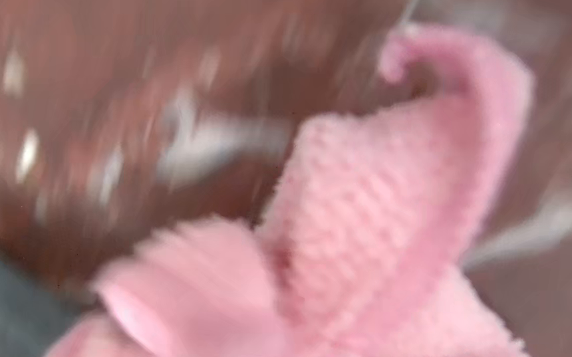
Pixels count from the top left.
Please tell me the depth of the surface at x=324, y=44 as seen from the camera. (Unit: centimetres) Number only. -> 8.2
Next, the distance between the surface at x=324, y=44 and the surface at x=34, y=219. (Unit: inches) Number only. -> 2.7
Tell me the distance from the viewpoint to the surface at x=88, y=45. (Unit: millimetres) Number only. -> 83
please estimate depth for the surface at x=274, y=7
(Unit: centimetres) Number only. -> 8.1
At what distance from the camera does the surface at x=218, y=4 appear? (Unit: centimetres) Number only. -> 8.1
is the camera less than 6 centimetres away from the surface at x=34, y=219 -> no
